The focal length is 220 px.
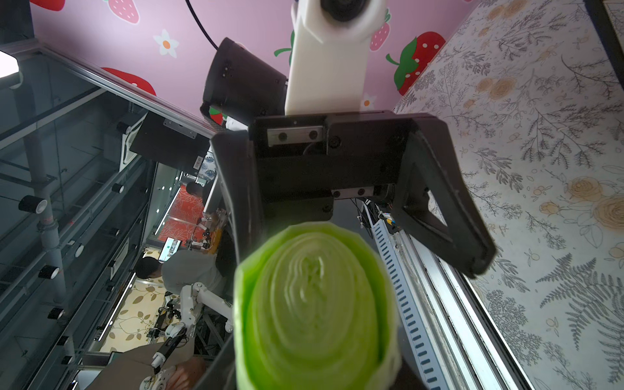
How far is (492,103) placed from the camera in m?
0.42

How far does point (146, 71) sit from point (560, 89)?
92.5cm

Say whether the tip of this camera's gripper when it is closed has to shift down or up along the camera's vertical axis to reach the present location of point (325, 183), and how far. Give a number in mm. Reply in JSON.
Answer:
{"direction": "up", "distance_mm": 56}

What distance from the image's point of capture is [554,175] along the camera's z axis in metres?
0.31

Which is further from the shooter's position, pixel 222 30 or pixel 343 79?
pixel 222 30

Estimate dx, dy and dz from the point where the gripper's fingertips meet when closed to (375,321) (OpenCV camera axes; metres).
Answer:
(0.020, -0.014, -0.029)

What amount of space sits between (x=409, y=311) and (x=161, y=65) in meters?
0.85

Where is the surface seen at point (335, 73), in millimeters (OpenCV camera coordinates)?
(16, -63, 126)

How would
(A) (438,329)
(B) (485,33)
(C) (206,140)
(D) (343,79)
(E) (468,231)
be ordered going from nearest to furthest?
(E) (468,231), (D) (343,79), (A) (438,329), (B) (485,33), (C) (206,140)

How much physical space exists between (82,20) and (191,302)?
3.058 ft

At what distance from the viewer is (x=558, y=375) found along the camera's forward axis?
9.71 inches

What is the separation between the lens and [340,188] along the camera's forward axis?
151 millimetres

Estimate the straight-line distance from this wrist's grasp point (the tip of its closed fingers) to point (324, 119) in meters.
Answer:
0.10

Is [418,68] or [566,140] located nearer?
[566,140]

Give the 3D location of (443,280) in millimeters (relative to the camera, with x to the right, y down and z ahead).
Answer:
(238, 146, 383)

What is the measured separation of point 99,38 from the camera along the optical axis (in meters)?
0.58

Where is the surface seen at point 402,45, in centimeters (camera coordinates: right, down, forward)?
(27.5, -39.4, 63.2)

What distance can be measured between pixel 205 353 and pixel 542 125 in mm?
499

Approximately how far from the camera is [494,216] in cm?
35.1

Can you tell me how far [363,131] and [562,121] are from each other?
0.39 metres

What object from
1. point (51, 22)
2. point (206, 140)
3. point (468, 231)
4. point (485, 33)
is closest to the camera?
point (468, 231)

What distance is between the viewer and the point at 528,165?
1.104ft

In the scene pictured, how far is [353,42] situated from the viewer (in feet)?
0.36

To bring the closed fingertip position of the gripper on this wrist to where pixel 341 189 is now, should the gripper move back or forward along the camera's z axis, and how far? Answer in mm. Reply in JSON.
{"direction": "forward", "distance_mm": 58}

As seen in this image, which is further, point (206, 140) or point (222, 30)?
point (206, 140)

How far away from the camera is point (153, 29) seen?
0.57 meters

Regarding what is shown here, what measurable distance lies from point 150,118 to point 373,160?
0.91 meters
